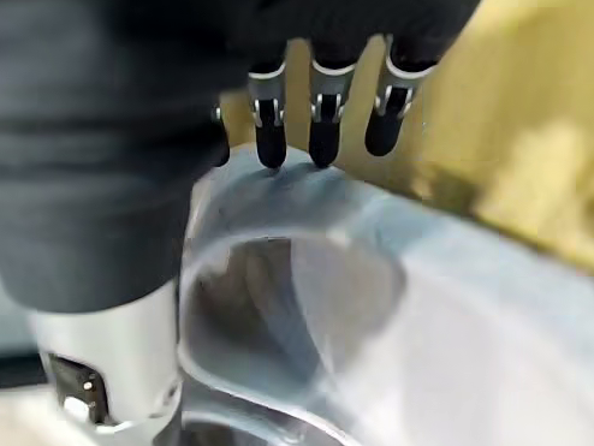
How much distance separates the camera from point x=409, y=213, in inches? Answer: The camera is 6.0 in from point x=409, y=213.
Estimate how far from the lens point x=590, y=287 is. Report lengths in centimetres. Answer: About 14.4 cm from the camera.
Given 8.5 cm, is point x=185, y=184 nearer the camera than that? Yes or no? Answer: Yes
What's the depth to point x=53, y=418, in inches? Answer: About 6.5 in.
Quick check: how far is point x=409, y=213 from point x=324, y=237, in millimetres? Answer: Somewhere around 35 mm.
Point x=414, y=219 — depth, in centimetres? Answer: About 15.1 cm from the camera.
